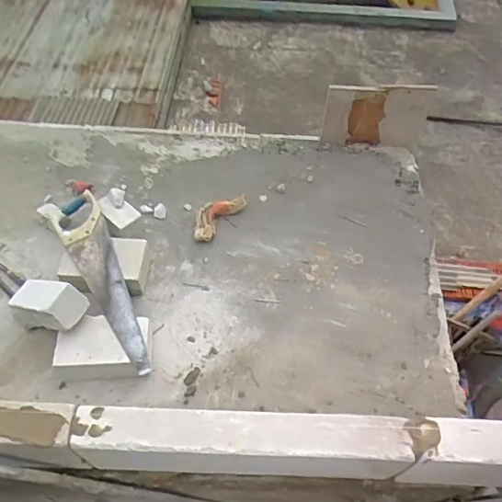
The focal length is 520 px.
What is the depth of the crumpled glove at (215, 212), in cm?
141.2
